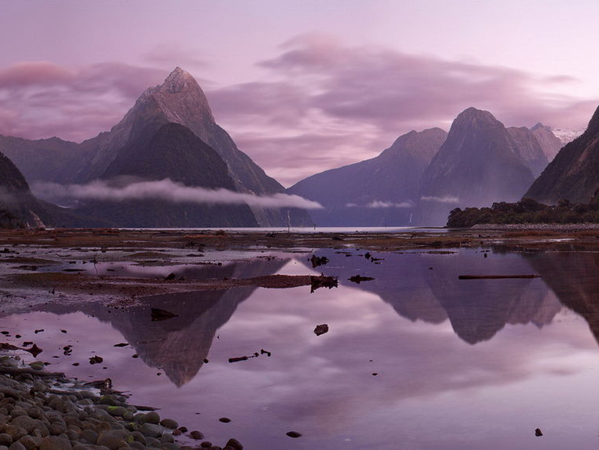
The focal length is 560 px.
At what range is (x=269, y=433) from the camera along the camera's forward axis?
1089 cm

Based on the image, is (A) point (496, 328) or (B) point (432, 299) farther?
(B) point (432, 299)

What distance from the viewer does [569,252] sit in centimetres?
6999

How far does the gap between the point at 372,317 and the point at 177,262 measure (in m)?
34.8

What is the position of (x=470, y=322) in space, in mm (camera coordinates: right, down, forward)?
(6777, 3885, 22734)

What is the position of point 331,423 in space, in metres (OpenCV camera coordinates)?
(0.65, 4.02, 11.44)

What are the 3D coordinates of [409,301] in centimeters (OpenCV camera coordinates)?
(574, 400, 2974)

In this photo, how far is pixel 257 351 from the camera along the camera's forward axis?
58.6 ft

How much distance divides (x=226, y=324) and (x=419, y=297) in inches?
507

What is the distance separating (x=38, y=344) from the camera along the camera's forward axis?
18084mm

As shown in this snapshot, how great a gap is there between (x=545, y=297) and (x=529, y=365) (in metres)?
15.1

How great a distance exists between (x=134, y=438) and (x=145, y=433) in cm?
50

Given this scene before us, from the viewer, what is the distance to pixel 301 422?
11506 mm

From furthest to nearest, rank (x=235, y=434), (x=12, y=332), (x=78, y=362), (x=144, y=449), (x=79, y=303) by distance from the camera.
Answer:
(x=79, y=303) → (x=12, y=332) → (x=78, y=362) → (x=235, y=434) → (x=144, y=449)

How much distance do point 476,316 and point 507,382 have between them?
400 inches

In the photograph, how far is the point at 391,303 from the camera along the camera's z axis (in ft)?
94.9

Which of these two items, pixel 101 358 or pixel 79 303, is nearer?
pixel 101 358

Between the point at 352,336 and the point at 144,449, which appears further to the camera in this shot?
the point at 352,336

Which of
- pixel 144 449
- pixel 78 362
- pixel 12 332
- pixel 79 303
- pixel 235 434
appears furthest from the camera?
pixel 79 303

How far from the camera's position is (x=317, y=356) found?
1723 cm

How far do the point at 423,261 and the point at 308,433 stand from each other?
50286 millimetres

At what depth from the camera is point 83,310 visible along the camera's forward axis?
82.7ft

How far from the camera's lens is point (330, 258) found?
218ft
